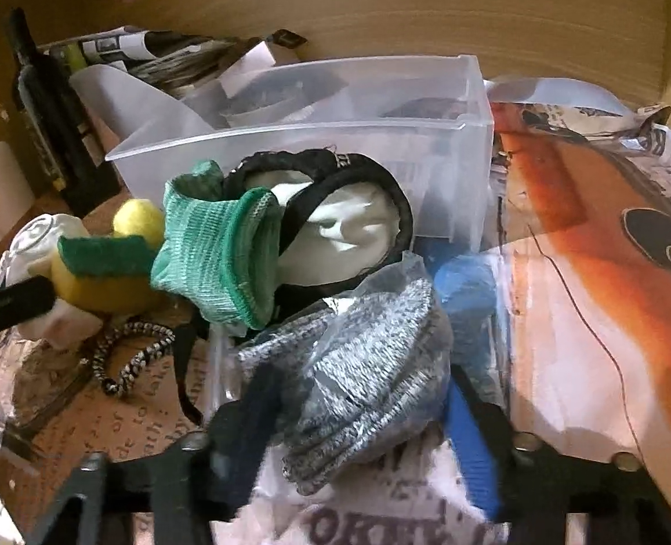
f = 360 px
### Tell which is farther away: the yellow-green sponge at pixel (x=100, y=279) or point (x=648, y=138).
Point (x=648, y=138).

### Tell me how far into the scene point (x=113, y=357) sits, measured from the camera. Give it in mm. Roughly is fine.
Roughly 163 millimetres.

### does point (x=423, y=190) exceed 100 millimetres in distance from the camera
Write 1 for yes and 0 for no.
1

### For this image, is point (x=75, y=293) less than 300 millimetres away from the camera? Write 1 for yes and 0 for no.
1

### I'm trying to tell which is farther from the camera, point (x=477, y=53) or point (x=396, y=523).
Point (x=477, y=53).

